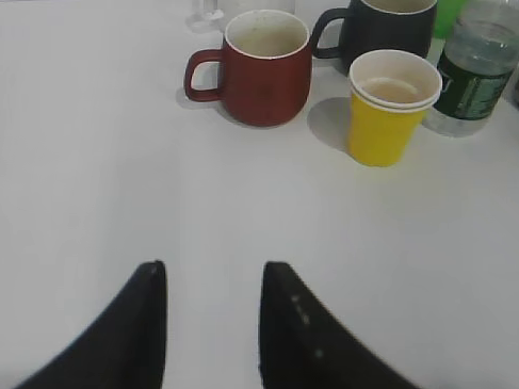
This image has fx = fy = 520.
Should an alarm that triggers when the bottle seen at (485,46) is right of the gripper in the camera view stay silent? No
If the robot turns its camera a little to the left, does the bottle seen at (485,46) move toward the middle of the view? No
